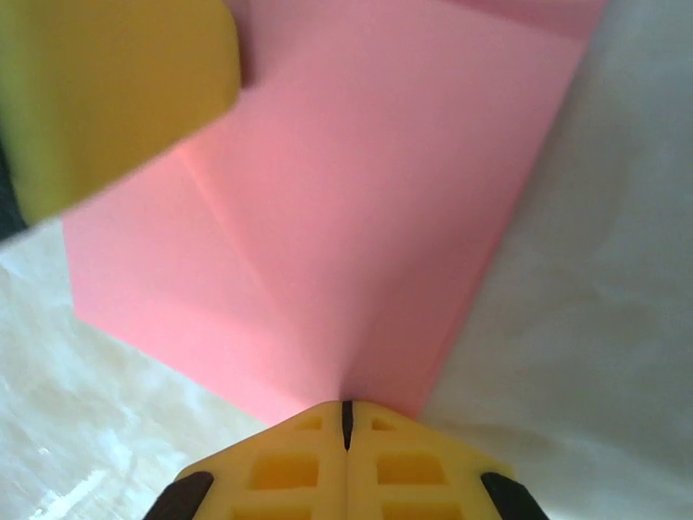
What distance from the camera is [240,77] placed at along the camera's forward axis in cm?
7.0

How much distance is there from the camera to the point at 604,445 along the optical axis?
73 mm

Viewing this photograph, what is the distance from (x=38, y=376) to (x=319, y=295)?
0.128 m

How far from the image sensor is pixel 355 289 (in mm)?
81

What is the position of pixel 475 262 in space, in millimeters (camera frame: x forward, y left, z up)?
(69, -21, 0)

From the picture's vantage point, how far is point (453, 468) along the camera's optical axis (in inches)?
2.53

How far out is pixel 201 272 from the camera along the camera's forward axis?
0.096 m

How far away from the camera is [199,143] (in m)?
0.082

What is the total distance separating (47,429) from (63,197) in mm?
164

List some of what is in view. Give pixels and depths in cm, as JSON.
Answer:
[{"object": "paper", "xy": [347, 217], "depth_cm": 7.6}]

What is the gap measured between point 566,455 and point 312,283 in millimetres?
57

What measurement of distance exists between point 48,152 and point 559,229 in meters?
0.065

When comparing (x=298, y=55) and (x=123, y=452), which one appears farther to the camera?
(x=123, y=452)

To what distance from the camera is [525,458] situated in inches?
3.17

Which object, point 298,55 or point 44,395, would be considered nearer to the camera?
point 298,55

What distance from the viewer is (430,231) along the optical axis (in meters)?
0.070

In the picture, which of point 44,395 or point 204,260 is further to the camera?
point 44,395

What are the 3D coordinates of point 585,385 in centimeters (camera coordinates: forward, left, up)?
(7.0, -4.0, -2.0)
